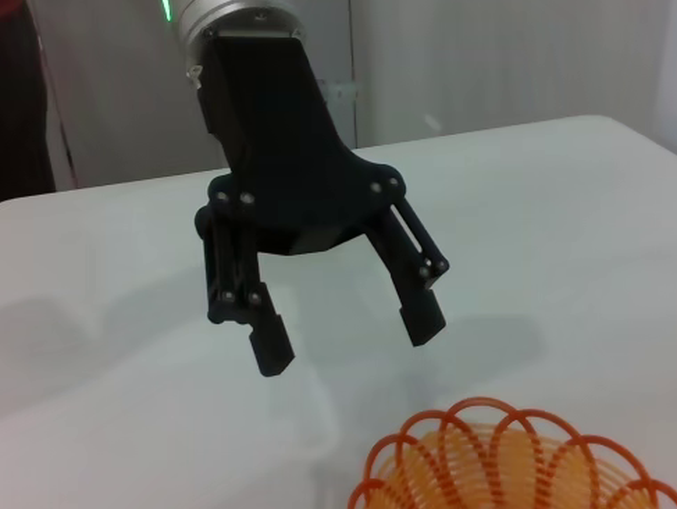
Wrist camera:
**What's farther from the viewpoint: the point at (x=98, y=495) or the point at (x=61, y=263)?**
the point at (x=61, y=263)

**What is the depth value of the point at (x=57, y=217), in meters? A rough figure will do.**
0.70 metres

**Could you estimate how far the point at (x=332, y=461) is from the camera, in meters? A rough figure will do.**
0.45 metres

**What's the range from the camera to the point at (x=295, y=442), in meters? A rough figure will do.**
0.46 metres

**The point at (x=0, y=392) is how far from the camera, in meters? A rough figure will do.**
0.50 metres

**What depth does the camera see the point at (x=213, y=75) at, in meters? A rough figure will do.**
0.36 metres

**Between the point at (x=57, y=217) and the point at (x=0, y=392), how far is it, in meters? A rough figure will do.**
0.23 metres

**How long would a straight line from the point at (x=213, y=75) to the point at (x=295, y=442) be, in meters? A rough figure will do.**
0.21 metres

